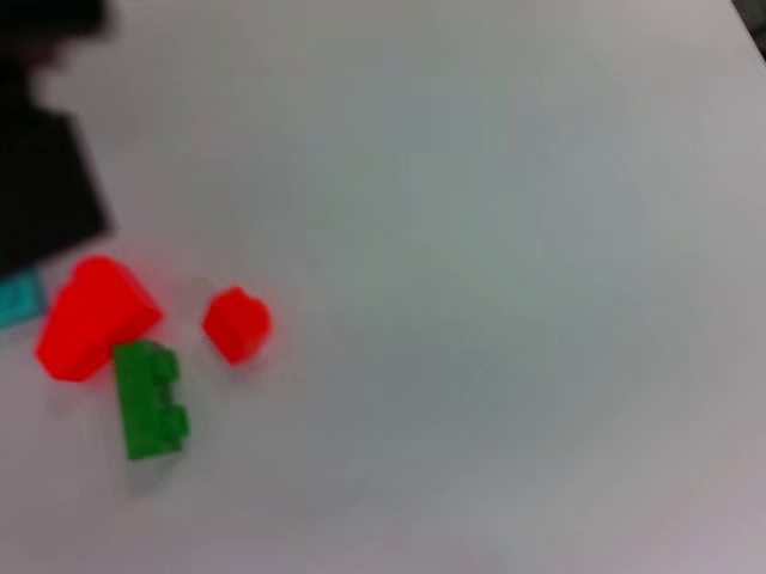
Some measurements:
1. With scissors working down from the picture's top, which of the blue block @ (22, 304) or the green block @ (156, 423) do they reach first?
The blue block
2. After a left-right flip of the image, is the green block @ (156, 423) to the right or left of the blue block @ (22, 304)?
Left
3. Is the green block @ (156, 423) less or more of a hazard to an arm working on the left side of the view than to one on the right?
More
